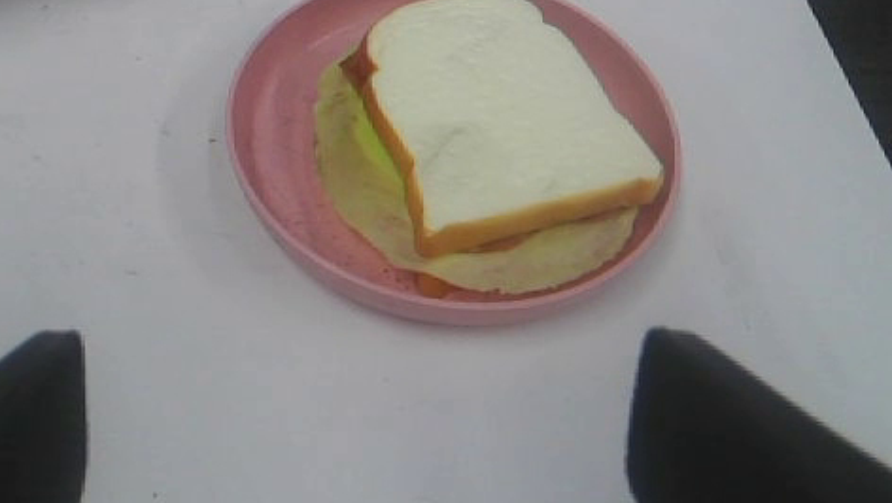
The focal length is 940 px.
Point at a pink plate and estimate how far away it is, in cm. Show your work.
Pixel: (273, 95)
Edges: (229, 147), (679, 147)
Apparent size = 679 - 229 = 450 px
Physical size ≈ 20.4 cm
Depth = focal length * physical size / apparent size = 940 * 20.4 / 450 = 42.6 cm
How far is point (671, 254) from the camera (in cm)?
43.2
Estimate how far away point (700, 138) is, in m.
0.479
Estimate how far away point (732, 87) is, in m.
0.503
